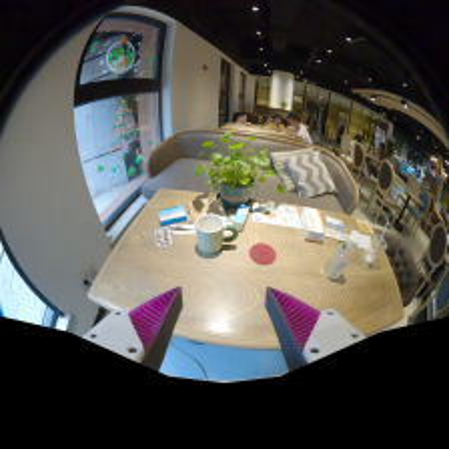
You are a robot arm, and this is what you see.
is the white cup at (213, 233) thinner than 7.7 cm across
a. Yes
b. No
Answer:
b.
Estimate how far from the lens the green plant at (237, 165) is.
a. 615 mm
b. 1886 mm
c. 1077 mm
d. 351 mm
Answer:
a.
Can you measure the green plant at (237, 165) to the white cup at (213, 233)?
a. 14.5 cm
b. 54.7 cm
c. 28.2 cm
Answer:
c.
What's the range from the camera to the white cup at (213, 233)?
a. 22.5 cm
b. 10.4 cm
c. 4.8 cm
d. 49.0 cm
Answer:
d.
